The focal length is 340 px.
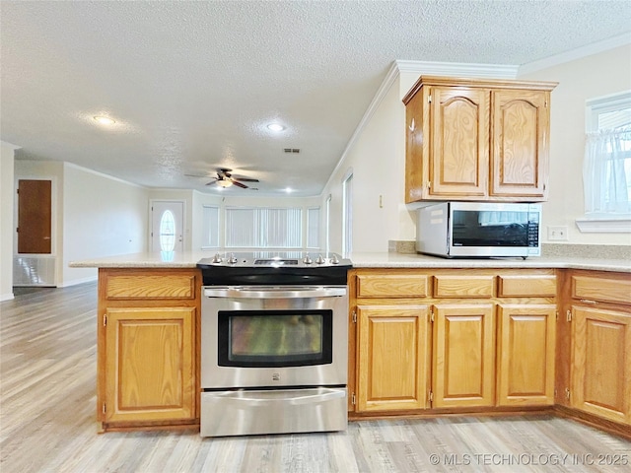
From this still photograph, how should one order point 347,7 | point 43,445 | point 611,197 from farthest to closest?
point 611,197, point 347,7, point 43,445

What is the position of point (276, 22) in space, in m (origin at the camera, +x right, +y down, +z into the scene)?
(-0.24, -1.30, 2.05)

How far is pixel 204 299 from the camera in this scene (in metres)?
1.68

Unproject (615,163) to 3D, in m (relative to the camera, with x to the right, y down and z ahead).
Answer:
(2.05, -0.50, 2.30)

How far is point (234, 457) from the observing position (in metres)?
1.56

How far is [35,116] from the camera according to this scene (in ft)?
12.0

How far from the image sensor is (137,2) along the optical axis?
74.2 inches

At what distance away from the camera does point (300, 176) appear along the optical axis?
6918mm

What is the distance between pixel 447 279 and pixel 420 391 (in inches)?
24.6

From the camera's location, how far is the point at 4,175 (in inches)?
187

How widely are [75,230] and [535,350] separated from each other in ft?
23.6

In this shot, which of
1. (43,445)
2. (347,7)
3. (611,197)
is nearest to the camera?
(43,445)

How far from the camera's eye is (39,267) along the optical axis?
5.96m

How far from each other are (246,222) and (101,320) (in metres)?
8.54

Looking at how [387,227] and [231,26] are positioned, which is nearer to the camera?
[231,26]

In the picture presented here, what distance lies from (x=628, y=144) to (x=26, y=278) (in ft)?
27.2

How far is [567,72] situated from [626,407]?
86.6 inches

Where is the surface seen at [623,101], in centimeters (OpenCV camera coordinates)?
(209, -91, 229)

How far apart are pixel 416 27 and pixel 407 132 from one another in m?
0.65

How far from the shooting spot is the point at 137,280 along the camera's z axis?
1692 millimetres

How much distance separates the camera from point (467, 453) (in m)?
1.58

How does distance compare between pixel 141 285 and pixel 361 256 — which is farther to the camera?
pixel 361 256
